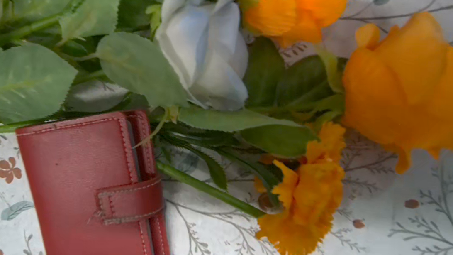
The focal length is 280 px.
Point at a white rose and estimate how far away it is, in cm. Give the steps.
Position in the image: (198, 35)
Endpoints: (161, 49), (247, 49)
Size in the image = 247 − 161 = 86 px
Actual size ≈ 4.4 cm
Distance from the camera = focal length × actual size ÷ size in the image = 280 × 4.4 ÷ 86 = 14.3 cm
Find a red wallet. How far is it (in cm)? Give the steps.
Position in the image: (92, 177)
Endpoints: (36, 212), (161, 190)
Size in the image = √((161 − 36)² + (212 − 190)²) = 127 px
Actual size ≈ 7.9 cm
Distance from the camera = focal length × actual size ÷ size in the image = 280 × 7.9 ÷ 127 = 17.4 cm
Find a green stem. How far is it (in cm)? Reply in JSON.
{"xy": [164, 167], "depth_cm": 18.3}
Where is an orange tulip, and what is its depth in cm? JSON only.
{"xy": [413, 86], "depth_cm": 13.5}
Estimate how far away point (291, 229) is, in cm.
15.4
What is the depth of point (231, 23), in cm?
13.8
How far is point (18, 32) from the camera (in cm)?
16.4
